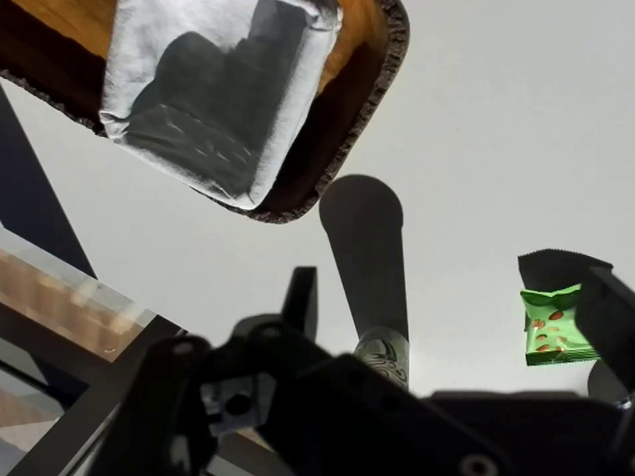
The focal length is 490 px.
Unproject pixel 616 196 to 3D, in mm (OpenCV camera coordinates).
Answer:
(269, -37, 416)

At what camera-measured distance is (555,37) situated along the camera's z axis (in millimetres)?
373

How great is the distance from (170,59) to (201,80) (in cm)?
2.9

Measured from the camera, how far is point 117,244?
62.3 centimetres

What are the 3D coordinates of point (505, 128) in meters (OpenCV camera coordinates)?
(0.166, -0.097, 0.418)

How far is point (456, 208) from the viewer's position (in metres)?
0.467

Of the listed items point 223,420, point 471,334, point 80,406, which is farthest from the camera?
point 80,406

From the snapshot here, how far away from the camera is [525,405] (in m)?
0.091

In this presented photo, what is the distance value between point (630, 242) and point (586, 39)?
19.0 cm

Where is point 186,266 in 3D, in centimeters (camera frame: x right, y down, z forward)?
(-15.9, 3.5, 60.7)

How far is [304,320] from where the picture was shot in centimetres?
12.9

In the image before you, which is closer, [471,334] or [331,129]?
[331,129]

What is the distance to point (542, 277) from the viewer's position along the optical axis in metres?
0.475

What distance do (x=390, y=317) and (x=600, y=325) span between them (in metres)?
0.418

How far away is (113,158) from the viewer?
558 millimetres

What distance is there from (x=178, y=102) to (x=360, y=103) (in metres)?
0.172

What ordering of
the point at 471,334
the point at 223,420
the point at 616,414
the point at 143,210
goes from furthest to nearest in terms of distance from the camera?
1. the point at 143,210
2. the point at 471,334
3. the point at 223,420
4. the point at 616,414

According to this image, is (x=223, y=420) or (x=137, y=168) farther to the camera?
(x=137, y=168)

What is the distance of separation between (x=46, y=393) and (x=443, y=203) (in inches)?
25.55

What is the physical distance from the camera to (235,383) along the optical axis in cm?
11.3

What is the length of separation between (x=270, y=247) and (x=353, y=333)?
144 mm

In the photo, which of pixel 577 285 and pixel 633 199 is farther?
pixel 577 285

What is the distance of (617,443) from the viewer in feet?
0.230
